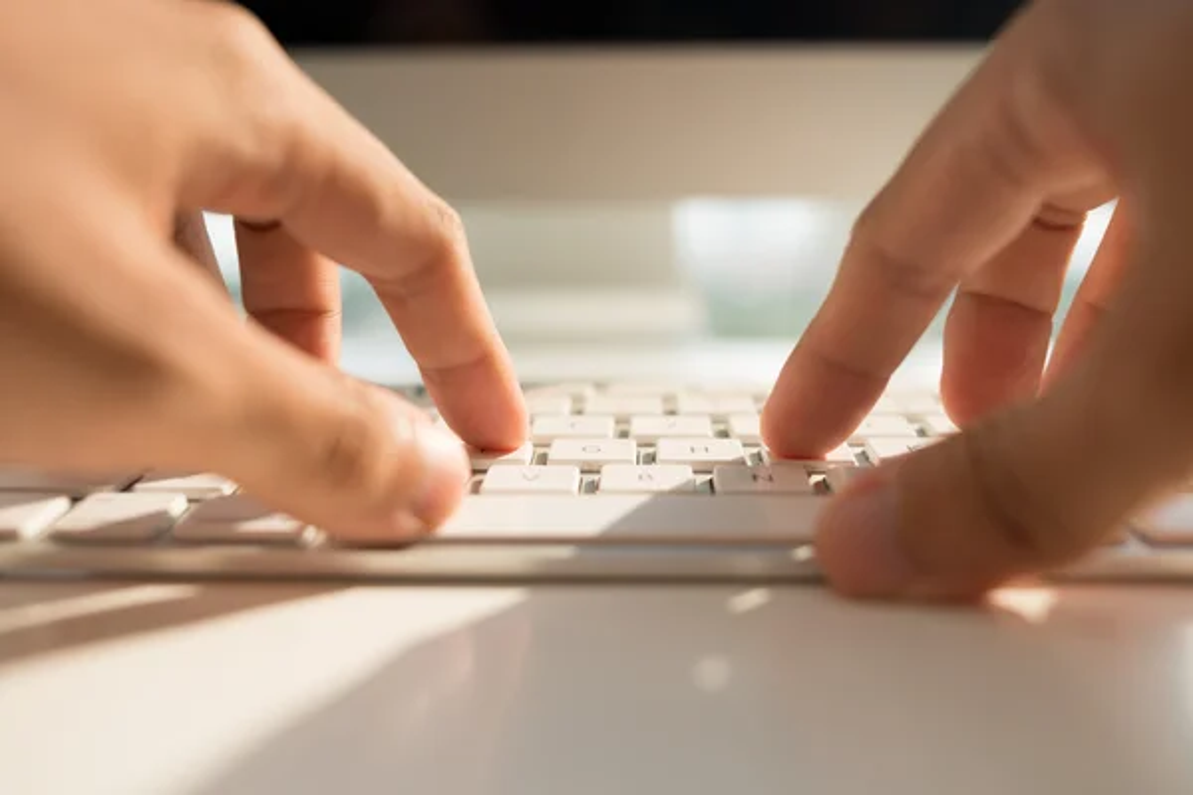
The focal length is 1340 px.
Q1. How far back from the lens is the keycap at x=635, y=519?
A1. 20.9 cm

